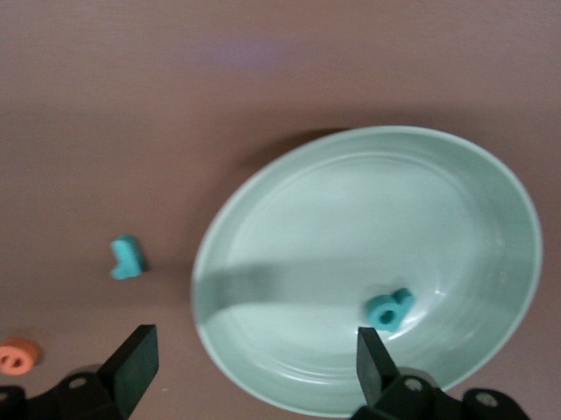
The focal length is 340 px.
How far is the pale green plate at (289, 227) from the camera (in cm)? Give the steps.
Physical span: about 19.4 cm
Opposite edges: (194, 315), (538, 221)
Span in the image = sqrt((538 - 194)^2 + (315 - 221)^2) = 357 px
Depth = focal length * physical span / span in the image = 340 * 19.4 / 357 = 18.5 cm
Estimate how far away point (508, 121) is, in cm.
18.4
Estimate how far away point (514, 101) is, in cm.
18.1
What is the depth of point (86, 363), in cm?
23.6
